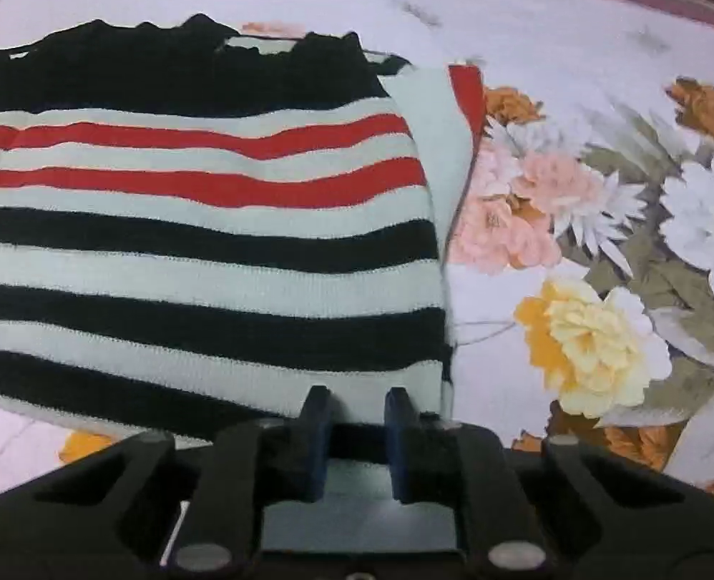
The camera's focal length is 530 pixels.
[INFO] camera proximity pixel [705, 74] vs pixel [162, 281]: pixel [162, 281]
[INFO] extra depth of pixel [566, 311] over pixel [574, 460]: 4.7 inches
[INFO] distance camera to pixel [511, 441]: 6.4 inches
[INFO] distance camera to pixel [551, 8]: 16.8 inches
